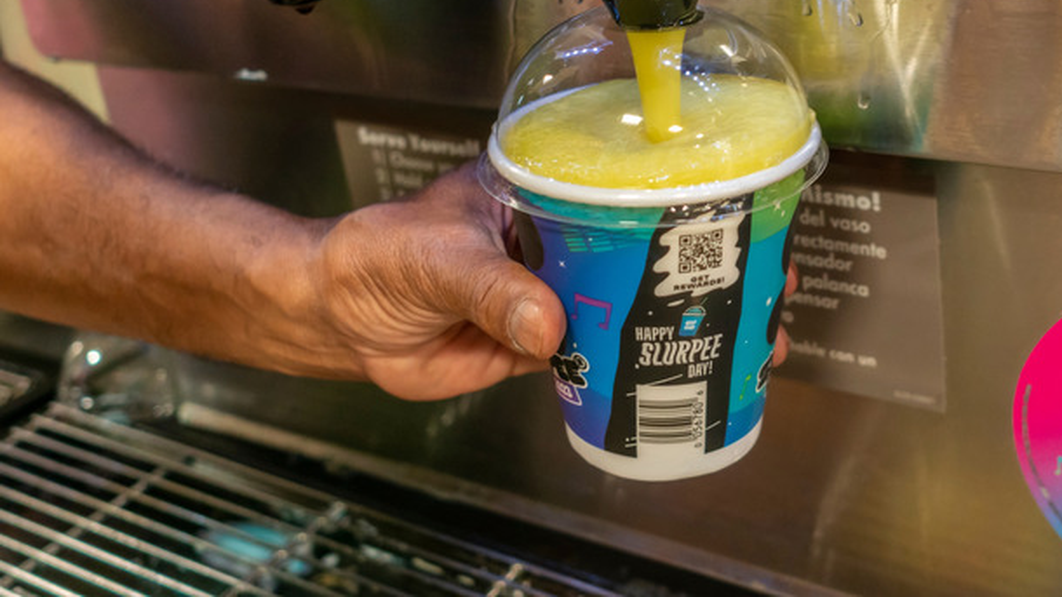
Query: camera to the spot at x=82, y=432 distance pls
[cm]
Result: 79.1 centimeters
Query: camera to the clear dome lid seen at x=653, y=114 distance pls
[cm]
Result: 53.3 centimeters
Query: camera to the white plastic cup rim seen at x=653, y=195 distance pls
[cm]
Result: 51.5 centimeters
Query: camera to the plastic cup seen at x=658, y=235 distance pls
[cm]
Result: 52.4 centimeters
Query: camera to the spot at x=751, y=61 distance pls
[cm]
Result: 57.4 centimeters
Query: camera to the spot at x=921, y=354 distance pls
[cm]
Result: 62.7 centimeters
